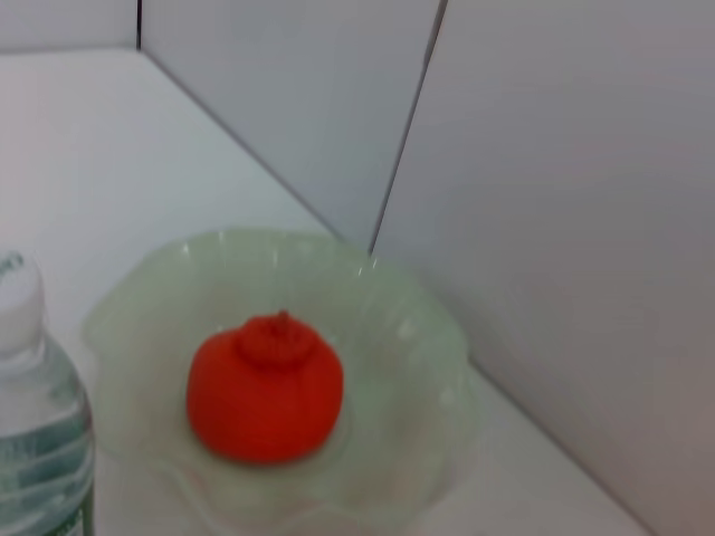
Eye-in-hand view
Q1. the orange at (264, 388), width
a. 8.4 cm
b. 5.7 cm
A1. a. 8.4 cm

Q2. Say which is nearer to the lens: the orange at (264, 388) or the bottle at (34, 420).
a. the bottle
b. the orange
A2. a. the bottle

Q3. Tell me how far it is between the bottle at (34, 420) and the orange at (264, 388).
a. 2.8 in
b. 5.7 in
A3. b. 5.7 in

